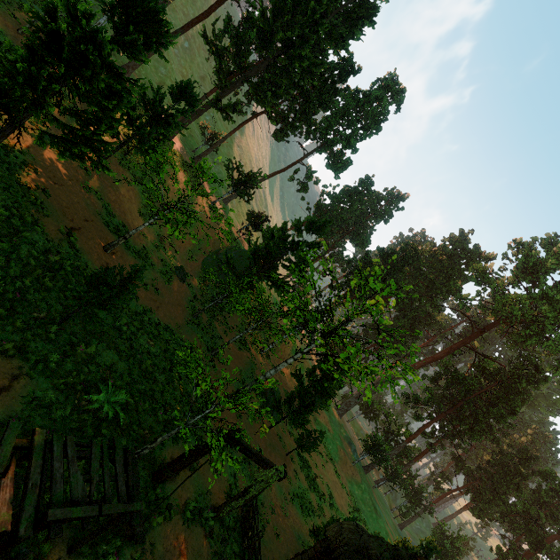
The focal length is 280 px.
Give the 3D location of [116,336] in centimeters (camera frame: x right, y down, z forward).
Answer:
(-737, 256, 1281)

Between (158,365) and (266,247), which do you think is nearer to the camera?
(158,365)

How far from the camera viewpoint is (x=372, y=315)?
15.6 metres

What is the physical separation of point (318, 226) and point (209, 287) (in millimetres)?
12995

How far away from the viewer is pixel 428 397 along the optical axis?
41158mm

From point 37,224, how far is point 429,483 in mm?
81596

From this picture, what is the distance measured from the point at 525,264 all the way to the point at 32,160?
179 ft

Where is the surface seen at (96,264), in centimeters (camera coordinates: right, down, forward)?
(-915, -80, 1414)

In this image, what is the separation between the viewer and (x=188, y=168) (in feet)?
110

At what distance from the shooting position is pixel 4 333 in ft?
27.2

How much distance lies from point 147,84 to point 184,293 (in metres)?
29.6

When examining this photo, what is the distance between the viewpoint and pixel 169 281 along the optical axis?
21.5 metres

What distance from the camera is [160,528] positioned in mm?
9591

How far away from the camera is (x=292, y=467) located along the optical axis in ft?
74.6

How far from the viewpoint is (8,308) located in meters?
8.81

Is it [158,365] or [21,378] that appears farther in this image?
[158,365]

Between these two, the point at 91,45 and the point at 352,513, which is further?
the point at 352,513

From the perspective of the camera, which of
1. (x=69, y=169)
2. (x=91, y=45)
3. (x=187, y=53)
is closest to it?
(x=91, y=45)

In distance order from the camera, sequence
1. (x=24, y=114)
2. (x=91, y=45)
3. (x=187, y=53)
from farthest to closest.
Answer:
1. (x=187, y=53)
2. (x=24, y=114)
3. (x=91, y=45)

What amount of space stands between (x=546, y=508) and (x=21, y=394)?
70.2 meters

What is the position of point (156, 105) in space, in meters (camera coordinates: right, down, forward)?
(-8.08, -11.46, 18.62)

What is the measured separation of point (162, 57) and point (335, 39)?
30.1m

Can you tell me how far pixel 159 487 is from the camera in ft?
33.3
